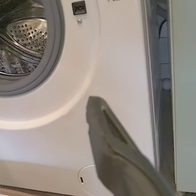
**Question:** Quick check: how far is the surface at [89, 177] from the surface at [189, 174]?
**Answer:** 20.1 cm

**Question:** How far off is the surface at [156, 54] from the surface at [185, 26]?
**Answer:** 6.3 cm

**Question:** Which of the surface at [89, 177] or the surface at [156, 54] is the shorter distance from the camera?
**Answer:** The surface at [156, 54]

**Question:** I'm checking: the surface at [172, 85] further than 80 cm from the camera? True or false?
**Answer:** False

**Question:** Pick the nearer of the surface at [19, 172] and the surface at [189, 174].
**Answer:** The surface at [189, 174]

